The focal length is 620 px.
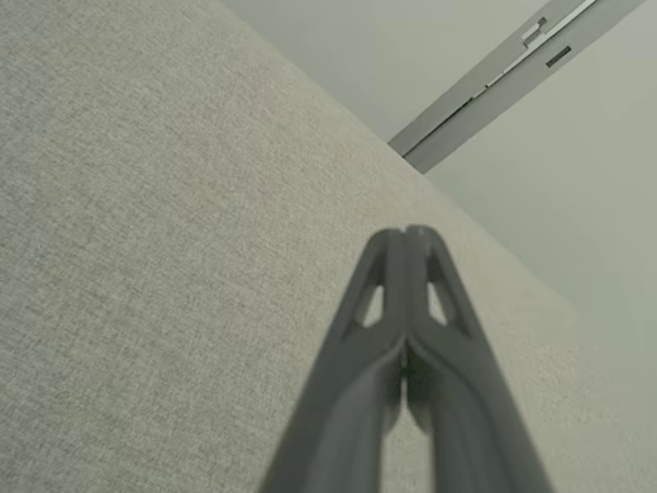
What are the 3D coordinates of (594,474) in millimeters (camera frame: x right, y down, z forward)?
(176, 151, 400)

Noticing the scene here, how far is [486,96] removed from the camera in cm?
77.3

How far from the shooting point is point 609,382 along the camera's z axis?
528mm

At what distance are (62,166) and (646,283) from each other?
0.916 meters

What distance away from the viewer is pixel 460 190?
2.824ft

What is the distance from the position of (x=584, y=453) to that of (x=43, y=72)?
387mm

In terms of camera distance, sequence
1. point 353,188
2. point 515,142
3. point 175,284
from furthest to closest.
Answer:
point 515,142 → point 353,188 → point 175,284

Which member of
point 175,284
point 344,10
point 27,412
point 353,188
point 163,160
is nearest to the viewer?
point 27,412

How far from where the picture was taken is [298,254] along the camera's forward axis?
1.022 feet

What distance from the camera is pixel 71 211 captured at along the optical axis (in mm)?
234

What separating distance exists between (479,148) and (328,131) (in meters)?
0.446

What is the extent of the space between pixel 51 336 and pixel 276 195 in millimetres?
148

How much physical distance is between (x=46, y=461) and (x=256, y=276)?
118mm

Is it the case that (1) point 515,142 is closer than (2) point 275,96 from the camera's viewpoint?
No

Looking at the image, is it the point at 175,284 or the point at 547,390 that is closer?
the point at 175,284

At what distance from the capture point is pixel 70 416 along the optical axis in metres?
0.197

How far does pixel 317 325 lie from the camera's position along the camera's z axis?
291 mm

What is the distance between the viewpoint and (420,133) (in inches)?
32.08

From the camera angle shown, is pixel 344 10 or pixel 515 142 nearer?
pixel 344 10

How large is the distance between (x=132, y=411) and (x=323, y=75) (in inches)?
24.74

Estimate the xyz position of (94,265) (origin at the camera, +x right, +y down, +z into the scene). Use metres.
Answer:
(-0.084, 0.006, 0.229)

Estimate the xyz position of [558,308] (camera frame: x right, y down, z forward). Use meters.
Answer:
(0.213, 0.057, 0.556)

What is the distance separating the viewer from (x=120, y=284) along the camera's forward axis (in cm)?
23.2
